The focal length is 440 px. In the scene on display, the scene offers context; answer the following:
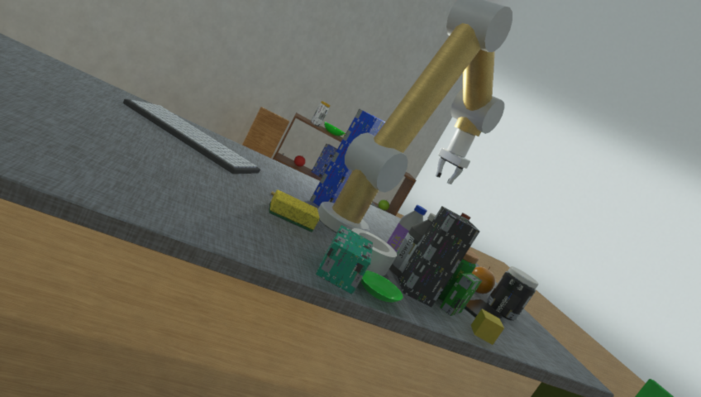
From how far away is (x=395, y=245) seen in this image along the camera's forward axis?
1.051 m

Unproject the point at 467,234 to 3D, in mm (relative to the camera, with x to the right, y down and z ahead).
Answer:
(232, 71, 868)

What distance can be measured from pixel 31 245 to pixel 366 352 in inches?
60.86

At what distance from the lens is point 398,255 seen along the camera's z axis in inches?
38.76

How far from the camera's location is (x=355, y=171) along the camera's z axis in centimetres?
104.8

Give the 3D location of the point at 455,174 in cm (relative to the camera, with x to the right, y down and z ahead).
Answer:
(31.4, -7.1, 131.4)

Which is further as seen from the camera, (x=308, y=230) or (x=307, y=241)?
(x=308, y=230)

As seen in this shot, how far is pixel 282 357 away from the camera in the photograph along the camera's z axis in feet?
6.047

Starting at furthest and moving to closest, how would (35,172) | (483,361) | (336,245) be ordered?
(483,361) > (336,245) > (35,172)

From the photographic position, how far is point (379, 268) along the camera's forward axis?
907 millimetres

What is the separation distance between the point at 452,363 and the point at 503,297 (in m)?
1.718

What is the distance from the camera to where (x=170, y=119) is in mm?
1138

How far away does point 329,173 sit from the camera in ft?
3.808

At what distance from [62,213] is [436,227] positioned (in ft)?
2.115

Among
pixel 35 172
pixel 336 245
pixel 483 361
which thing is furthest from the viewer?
pixel 483 361

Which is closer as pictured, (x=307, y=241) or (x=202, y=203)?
(x=202, y=203)

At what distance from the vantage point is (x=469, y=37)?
3.332 ft

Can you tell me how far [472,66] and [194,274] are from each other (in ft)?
5.214

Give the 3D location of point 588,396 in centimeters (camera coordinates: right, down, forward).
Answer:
(53.4, 44.4, 98.0)

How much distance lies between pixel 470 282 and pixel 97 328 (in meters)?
1.268

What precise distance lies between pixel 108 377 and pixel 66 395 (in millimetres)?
131

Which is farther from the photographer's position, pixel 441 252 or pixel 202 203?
pixel 441 252

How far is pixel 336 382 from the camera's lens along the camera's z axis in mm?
1880
